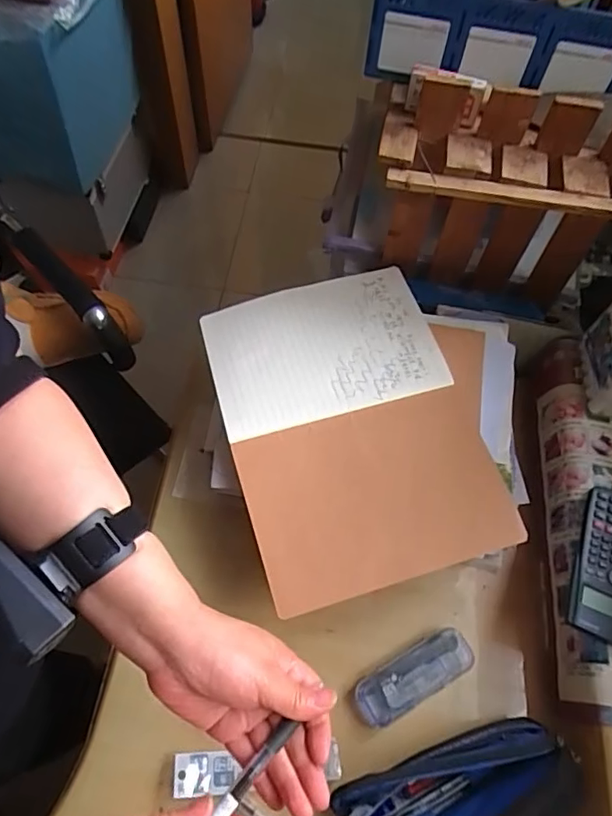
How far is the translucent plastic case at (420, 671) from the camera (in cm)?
55.0
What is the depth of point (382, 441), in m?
0.567
